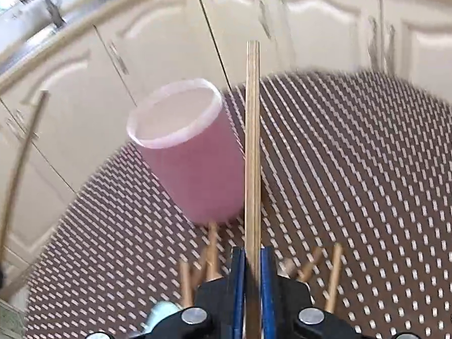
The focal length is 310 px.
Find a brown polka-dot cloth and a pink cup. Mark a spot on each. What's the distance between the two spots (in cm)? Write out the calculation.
Brown polka-dot cloth: at (450, 236), depth: about 22.8 cm
Pink cup: at (201, 145), depth: about 22.6 cm
Offset across the image: about 22.3 cm
Depth offset = 22.8 - 22.6 = 0.2 cm
Total distance = sqrt(offset across the image^2 + depth offset^2) = sqrt(22.3^2 + 0.2^2) = 22.3 cm
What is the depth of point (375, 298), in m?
0.216
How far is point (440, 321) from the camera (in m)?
0.187
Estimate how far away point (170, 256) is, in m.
0.287
